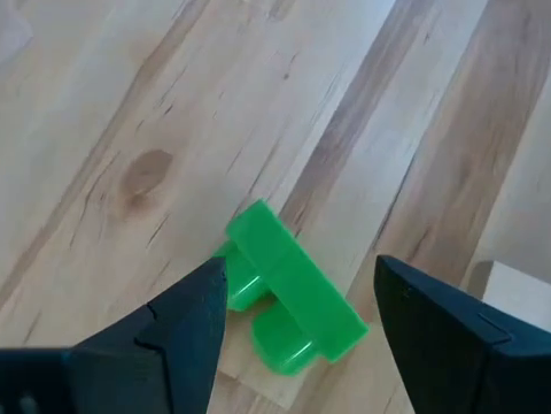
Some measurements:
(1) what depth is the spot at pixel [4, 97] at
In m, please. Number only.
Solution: 0.186
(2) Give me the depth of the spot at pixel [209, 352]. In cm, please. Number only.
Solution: 8.6
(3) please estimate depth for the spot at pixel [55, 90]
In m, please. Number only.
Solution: 0.188
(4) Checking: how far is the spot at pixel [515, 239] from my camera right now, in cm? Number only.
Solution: 18.0
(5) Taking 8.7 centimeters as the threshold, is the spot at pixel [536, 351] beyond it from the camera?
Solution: nope
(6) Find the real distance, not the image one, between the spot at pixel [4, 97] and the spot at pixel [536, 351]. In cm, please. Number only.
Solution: 23.4
